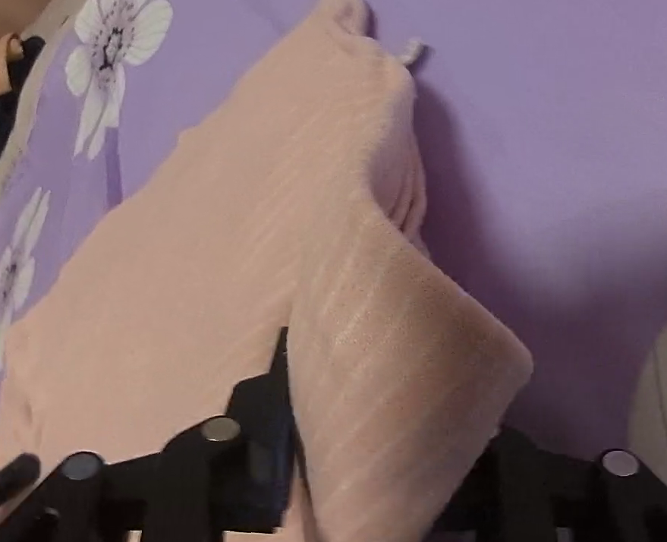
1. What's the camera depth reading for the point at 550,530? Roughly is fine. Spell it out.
Six centimetres
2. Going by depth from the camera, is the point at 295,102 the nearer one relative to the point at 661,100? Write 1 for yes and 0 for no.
0
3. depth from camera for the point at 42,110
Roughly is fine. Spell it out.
Fifty-three centimetres
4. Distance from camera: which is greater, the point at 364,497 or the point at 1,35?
The point at 1,35
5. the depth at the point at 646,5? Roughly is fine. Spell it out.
Ten centimetres
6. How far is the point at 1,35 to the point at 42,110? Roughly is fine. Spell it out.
Ninety-seven centimetres
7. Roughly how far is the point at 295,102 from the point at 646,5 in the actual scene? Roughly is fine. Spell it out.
Fourteen centimetres
